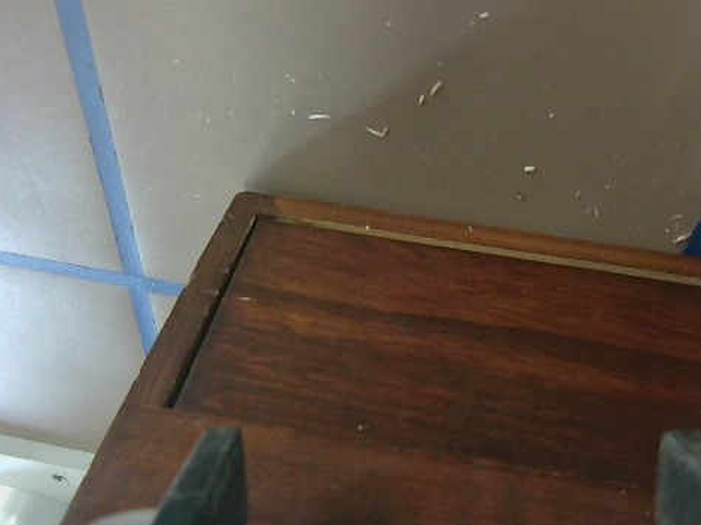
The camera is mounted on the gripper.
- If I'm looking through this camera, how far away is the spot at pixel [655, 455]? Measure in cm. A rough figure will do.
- 20 centimetres
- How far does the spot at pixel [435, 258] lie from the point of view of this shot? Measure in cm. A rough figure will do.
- 26 centimetres
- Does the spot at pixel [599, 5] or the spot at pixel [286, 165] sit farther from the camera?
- the spot at pixel [286, 165]
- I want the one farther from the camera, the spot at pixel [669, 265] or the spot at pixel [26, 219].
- the spot at pixel [26, 219]
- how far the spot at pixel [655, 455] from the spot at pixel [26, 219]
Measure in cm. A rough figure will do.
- 28 centimetres
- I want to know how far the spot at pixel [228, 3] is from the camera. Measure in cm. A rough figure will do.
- 23 centimetres
